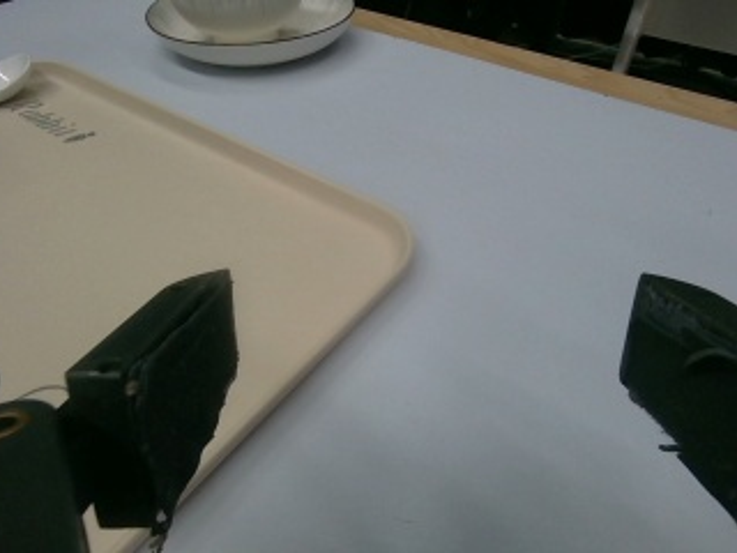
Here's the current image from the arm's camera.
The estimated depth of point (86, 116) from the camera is 0.36 m.
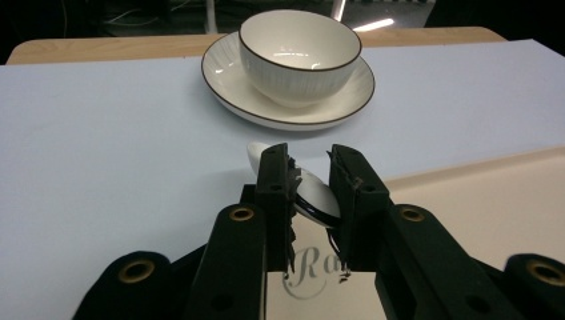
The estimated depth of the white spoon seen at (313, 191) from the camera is 0.10 m.
